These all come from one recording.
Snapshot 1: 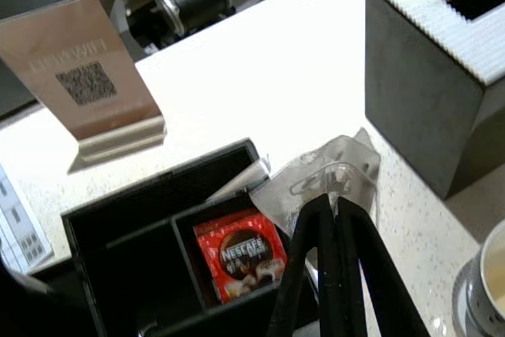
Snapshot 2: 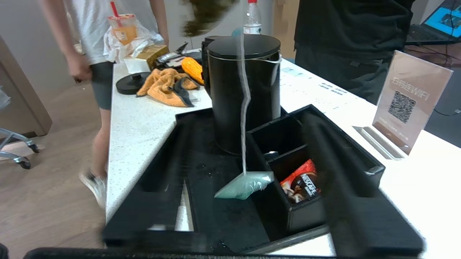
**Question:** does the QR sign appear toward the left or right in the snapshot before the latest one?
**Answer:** Left.

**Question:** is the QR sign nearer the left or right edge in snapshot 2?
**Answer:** Right.

